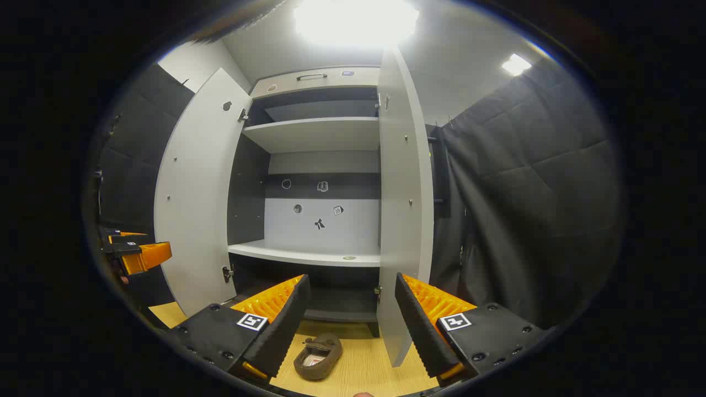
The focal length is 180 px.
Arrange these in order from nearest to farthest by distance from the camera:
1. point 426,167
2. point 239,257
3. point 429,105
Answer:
point 426,167 < point 239,257 < point 429,105

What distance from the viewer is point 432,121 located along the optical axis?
4.086ft

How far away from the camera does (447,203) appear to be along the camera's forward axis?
1057 millimetres

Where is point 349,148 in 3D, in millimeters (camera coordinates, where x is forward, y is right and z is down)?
(687, -15, -253)

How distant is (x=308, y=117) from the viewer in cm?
66.4

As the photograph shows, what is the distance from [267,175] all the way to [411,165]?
685 millimetres

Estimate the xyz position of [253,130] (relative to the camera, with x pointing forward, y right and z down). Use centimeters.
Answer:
(48.6, -33.9, -27.8)

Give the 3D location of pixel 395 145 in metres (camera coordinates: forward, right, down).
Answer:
(0.268, 0.068, -0.105)

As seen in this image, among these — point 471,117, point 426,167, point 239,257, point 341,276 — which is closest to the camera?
point 426,167

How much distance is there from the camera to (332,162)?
2.339 ft

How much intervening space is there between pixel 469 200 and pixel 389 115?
3.100 ft

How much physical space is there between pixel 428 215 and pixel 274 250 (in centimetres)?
49.5

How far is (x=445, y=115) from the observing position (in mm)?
1214

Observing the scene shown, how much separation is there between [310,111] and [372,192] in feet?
1.499

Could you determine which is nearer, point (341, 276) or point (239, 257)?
point (239, 257)

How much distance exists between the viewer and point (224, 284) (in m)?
0.357

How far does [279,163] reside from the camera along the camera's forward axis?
71.6 cm

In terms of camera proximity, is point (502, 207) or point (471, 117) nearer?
point (502, 207)

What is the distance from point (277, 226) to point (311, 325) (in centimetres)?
46.9

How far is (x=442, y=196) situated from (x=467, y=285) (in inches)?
27.51

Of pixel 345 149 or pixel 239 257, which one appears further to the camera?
pixel 345 149

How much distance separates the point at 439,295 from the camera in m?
0.094

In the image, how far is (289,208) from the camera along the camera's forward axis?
69.9 centimetres
